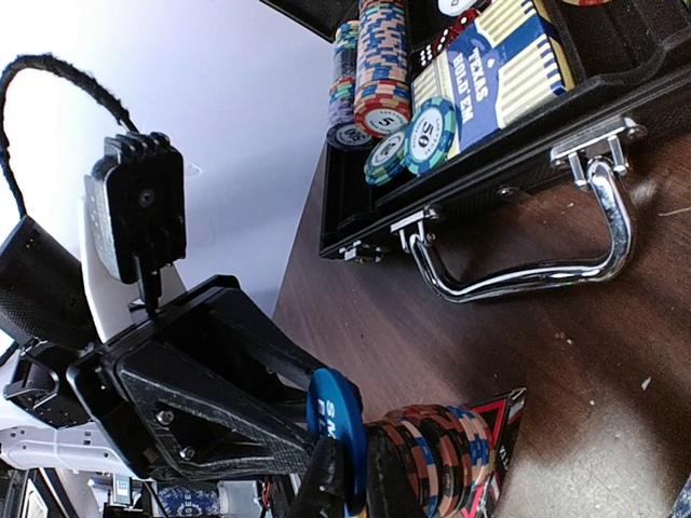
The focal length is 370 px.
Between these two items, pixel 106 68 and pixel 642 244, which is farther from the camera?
pixel 106 68

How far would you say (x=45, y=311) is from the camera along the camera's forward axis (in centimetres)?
14.5

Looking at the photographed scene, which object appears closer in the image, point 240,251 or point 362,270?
point 362,270

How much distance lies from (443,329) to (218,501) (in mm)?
727

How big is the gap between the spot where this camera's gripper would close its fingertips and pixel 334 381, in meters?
0.022

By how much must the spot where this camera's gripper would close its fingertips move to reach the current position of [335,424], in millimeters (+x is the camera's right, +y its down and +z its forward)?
(-6, -8, 2)

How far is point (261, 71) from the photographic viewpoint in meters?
0.385

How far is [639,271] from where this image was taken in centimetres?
9.4

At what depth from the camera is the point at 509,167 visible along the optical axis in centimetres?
11.6

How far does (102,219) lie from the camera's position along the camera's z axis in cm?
11.0

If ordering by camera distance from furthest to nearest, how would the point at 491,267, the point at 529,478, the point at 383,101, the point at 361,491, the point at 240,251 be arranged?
1. the point at 240,251
2. the point at 383,101
3. the point at 491,267
4. the point at 529,478
5. the point at 361,491

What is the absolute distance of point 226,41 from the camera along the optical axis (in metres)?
0.356

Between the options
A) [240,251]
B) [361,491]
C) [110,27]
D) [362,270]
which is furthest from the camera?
[240,251]

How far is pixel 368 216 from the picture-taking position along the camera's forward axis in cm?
19.8

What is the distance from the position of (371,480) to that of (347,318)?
0.208 m

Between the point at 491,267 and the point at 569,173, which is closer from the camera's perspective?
the point at 569,173

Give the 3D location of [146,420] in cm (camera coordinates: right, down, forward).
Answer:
(-8.3, 6.7, 12.3)

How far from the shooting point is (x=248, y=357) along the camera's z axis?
13.8cm

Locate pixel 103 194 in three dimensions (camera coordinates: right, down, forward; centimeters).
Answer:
(-8.3, -2.1, 10.3)

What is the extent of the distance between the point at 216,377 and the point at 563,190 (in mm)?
148

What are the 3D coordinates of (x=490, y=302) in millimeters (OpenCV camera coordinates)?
(62, 21, 155)

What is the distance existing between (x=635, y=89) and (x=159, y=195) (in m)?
0.159

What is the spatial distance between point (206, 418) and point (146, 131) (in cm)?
38.7

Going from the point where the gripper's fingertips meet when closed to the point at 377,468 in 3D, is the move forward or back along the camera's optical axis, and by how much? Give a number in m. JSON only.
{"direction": "back", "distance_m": 0.018}

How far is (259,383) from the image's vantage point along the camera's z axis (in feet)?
0.447

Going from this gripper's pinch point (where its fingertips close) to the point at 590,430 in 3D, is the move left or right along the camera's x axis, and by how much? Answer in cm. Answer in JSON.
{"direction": "right", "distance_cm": 8.1}

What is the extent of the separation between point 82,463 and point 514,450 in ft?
1.319
